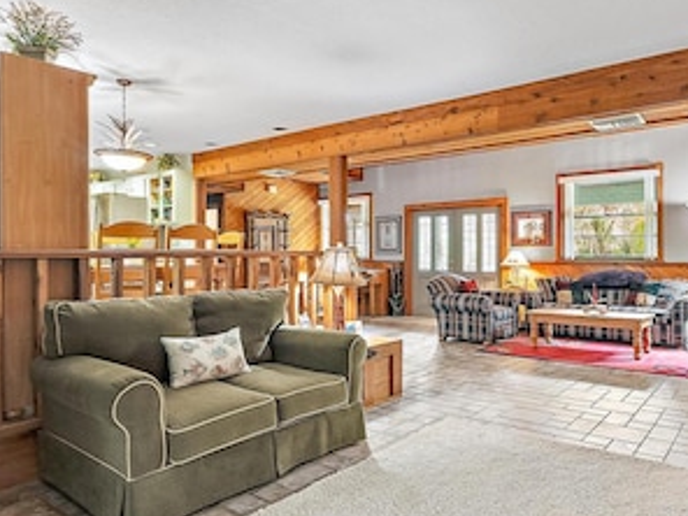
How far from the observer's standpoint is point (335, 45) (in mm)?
3863

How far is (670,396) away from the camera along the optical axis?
4357 mm

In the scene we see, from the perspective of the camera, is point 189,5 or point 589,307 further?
point 589,307

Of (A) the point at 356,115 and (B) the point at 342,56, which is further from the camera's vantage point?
(A) the point at 356,115

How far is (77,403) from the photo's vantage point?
242 cm

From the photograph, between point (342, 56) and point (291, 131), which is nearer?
point (342, 56)

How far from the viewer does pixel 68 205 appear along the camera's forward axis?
3150 mm

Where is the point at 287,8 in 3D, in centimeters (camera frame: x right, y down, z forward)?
(-33, -149, 332)

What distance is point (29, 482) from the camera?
2.87 meters

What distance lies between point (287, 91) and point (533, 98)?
85.0 inches

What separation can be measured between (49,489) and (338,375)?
1.54m

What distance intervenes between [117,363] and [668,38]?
395 centimetres

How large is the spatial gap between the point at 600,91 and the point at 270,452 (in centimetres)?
361

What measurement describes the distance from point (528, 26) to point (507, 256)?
17.8 ft

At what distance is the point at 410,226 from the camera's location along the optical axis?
10.1 meters

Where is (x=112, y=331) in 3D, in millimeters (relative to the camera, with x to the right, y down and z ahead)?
(-1166, 374, 2872)

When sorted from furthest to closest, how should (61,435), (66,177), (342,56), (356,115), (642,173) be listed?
1. (642,173)
2. (356,115)
3. (342,56)
4. (66,177)
5. (61,435)

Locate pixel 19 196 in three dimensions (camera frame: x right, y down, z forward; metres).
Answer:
(-1.68, -0.32, 2.96)

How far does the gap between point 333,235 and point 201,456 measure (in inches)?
152

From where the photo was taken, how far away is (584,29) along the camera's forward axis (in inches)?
139

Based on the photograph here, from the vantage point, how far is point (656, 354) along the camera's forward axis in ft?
20.1

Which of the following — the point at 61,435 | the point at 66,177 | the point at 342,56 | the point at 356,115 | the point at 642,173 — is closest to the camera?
the point at 61,435

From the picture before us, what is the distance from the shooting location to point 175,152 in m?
7.86
